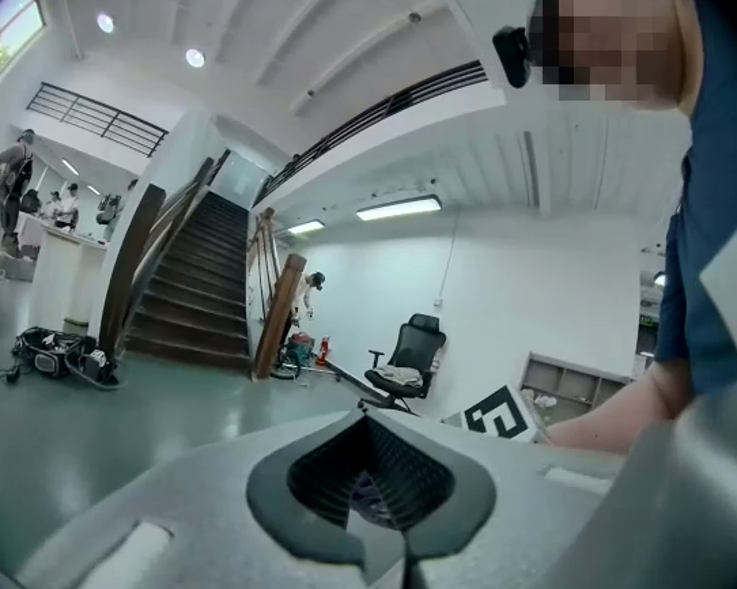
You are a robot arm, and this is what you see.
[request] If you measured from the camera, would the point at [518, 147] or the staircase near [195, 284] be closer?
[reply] The point at [518, 147] is closer.
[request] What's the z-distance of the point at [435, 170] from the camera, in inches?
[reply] The depth is 78.9 inches.
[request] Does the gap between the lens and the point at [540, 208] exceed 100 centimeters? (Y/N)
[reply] Y
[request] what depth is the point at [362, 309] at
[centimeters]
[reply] Looks like 292.5 centimeters.
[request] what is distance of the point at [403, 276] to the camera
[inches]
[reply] About 104.0 inches.
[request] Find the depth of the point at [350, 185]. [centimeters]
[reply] 271.0 centimeters, roughly.
